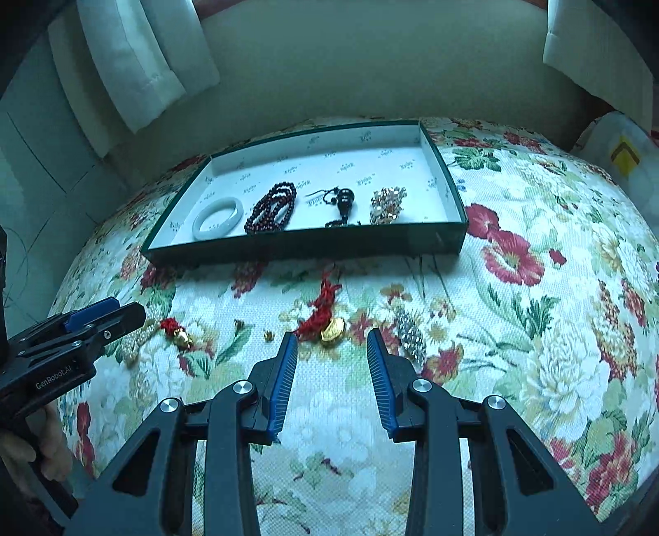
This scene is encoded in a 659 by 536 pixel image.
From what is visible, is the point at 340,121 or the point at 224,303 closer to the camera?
the point at 224,303

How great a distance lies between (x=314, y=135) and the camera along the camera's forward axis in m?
0.319

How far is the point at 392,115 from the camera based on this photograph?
464mm

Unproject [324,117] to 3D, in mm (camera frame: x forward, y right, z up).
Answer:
(445, -17, 325)

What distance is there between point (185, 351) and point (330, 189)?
221 millimetres

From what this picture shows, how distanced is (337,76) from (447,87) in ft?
0.794

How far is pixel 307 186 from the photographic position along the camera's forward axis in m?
0.284

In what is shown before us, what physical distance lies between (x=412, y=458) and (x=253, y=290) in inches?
6.94

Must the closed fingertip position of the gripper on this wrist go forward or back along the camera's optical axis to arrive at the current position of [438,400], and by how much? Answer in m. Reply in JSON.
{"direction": "back", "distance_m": 0.063}

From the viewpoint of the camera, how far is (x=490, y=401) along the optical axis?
0.062m

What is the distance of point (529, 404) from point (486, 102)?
0.604 meters

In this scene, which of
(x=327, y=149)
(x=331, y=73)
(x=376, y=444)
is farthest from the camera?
(x=331, y=73)

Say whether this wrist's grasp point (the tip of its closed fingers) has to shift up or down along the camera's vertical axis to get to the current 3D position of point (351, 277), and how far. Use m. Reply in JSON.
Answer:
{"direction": "up", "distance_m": 0.036}

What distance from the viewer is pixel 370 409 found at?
0.137m

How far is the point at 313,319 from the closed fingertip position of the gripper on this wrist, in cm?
4.7

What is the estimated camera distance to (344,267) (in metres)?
0.205

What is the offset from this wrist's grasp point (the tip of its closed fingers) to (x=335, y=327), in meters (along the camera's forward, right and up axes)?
(0.041, 0.001, 0.001)

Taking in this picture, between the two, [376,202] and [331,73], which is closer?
[376,202]

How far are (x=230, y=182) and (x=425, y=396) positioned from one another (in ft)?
1.209

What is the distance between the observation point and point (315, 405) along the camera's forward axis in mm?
144

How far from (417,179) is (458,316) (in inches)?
6.58

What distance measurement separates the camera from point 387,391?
0.076 metres

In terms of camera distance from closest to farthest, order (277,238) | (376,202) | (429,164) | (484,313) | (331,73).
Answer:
(484,313) < (277,238) < (376,202) < (429,164) < (331,73)

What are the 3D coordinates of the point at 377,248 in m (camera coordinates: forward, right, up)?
(0.195, 0.036, 0.022)

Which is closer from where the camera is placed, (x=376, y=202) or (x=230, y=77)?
(x=376, y=202)

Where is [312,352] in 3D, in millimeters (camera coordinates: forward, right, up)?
(167, -13, -52)

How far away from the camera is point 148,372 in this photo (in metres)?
0.176
